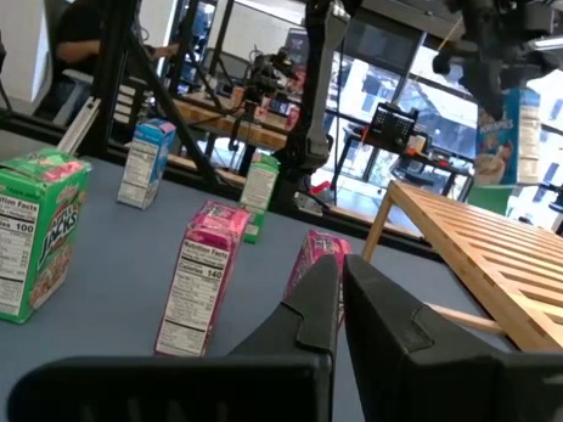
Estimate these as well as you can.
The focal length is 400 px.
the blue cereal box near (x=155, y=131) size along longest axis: 12.7 centimeters
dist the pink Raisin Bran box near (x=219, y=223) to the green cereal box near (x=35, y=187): 12.6 centimeters
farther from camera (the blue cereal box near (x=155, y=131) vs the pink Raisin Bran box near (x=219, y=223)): the blue cereal box
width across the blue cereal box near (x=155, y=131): 5.3 centimeters
